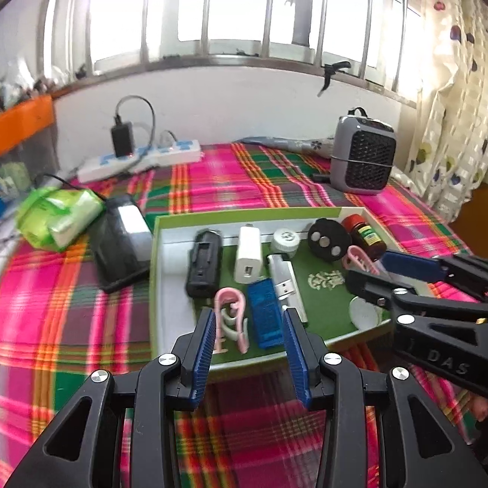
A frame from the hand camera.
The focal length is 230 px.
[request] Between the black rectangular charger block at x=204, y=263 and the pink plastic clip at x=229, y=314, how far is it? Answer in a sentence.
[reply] The actual distance between the pink plastic clip and the black rectangular charger block is close to 1.9 inches.
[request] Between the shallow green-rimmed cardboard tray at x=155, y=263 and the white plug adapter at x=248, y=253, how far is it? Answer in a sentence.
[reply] The actual distance between the white plug adapter and the shallow green-rimmed cardboard tray is close to 2.9 inches.
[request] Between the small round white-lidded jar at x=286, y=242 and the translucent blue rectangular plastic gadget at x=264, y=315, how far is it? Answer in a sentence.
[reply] The actual distance between the translucent blue rectangular plastic gadget and the small round white-lidded jar is close to 3.2 inches.
